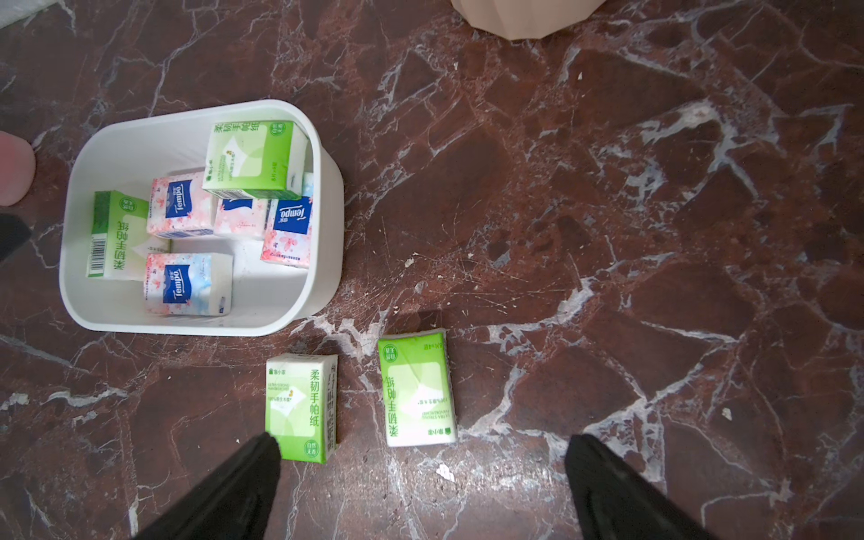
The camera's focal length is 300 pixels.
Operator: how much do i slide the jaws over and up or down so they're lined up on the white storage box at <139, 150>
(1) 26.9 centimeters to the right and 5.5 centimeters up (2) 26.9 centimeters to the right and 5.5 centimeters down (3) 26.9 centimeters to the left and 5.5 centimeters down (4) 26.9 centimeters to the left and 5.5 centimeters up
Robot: 4
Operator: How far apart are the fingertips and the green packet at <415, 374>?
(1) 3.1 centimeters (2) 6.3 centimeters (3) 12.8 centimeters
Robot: 3
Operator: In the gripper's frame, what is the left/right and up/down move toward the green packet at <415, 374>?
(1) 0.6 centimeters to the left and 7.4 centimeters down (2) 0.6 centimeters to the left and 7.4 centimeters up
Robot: 1
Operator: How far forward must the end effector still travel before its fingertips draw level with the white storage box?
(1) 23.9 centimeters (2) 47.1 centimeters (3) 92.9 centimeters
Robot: 1
